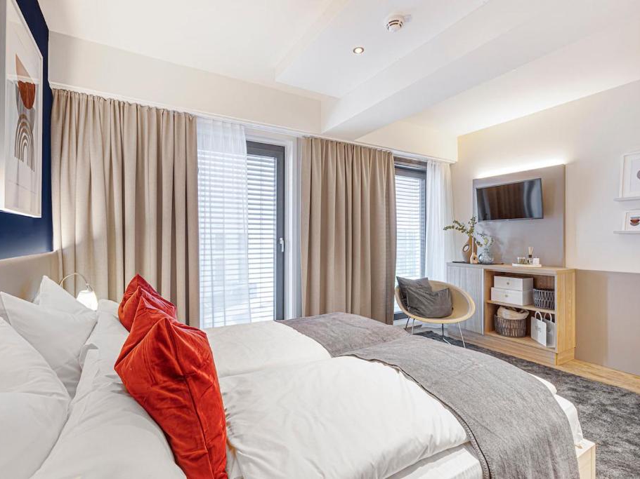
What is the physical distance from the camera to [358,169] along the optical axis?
381 cm

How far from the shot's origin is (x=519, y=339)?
3.65 m

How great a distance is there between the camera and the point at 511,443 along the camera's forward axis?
1140mm

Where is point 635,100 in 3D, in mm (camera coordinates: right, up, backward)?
(2876, 1273, -3103)

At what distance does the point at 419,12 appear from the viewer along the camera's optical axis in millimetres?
1964

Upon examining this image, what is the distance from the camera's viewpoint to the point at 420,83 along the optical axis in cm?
242

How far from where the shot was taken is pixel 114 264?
2542 millimetres

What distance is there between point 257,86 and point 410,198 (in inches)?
98.2

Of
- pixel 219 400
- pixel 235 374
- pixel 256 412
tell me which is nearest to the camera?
pixel 219 400

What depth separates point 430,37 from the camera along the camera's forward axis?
224 cm

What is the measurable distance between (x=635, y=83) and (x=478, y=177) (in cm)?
167

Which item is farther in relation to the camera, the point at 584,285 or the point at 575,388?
the point at 584,285

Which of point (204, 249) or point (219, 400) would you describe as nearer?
point (219, 400)

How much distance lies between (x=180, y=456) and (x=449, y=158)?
4686mm

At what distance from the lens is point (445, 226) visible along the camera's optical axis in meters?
4.62

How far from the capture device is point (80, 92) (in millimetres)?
2426

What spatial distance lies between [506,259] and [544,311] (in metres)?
0.83

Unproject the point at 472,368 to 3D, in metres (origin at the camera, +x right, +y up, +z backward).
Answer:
(0.66, -0.56, -1.46)

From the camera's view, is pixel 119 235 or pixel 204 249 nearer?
pixel 119 235

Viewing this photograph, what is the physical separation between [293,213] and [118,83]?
1.87 meters

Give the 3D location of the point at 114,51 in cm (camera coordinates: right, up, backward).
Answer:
(-159, 146, -250)

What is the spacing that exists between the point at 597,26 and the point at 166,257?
10.3 ft

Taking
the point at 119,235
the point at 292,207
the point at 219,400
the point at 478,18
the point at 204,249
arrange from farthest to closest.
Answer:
the point at 292,207
the point at 204,249
the point at 119,235
the point at 478,18
the point at 219,400
